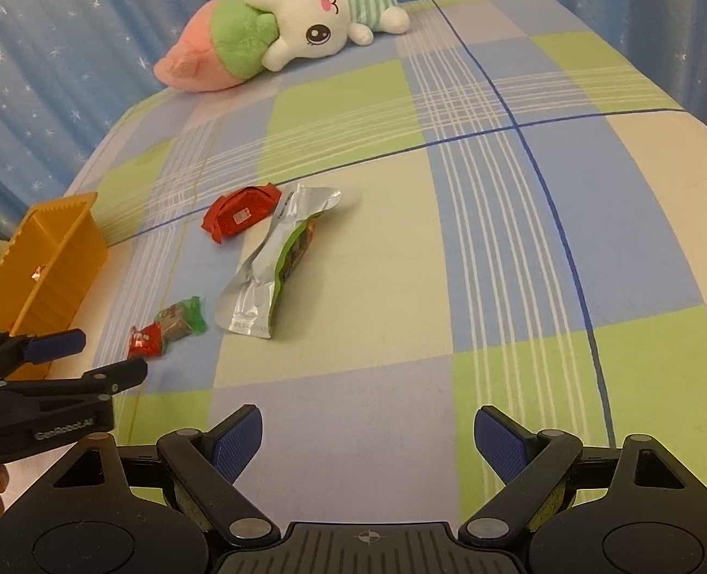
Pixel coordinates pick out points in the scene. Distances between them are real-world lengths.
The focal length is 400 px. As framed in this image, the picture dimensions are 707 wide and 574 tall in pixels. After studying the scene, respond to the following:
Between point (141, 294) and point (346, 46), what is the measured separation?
391mm

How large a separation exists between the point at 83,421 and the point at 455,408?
0.624 feet

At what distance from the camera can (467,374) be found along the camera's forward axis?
0.632ft

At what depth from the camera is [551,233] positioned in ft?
0.721

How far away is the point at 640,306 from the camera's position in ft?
0.578

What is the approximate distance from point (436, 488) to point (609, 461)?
10.9cm

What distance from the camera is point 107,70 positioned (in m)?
0.659

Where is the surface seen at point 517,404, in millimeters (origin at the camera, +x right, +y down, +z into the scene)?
(78, 55, 175)

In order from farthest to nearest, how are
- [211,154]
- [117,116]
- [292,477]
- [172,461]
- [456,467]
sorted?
1. [117,116]
2. [211,154]
3. [292,477]
4. [456,467]
5. [172,461]

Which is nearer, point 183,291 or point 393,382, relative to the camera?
point 393,382

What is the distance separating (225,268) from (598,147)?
0.960 feet

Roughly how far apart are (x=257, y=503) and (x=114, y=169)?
534mm

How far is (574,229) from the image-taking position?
216 millimetres

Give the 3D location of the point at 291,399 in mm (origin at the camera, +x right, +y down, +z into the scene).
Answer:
(-35, 62, 218)

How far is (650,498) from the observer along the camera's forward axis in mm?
51

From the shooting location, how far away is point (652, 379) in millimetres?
155

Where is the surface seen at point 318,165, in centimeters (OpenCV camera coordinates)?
(-3.0, -10.2, 32.7)

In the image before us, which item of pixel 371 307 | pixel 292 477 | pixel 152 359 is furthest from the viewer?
pixel 152 359

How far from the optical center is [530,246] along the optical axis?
0.220 m

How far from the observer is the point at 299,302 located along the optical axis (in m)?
0.254

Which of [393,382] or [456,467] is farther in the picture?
[393,382]

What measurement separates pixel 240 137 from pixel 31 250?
325 mm

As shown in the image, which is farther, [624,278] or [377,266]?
[377,266]
